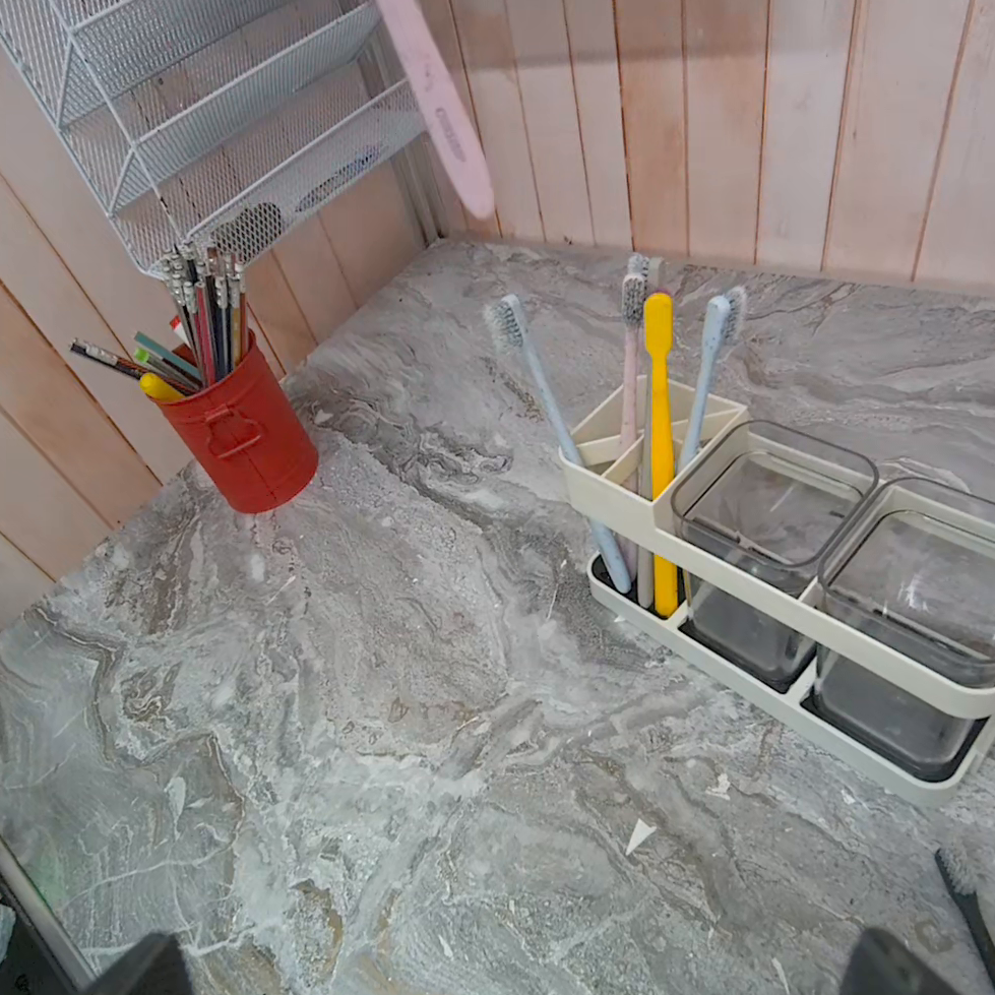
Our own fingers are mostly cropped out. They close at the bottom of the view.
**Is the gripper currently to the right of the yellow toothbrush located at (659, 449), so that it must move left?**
no

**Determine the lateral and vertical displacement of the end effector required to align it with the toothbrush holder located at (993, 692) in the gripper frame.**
right: 178 millimetres, down: 61 millimetres

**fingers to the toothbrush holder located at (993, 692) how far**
242 millimetres

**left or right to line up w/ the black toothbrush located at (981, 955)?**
right

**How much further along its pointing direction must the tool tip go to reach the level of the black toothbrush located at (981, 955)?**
135 millimetres

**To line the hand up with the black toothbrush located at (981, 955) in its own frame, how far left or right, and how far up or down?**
right: 198 millimetres, down: 177 millimetres

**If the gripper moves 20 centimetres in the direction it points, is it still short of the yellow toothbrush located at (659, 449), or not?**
yes

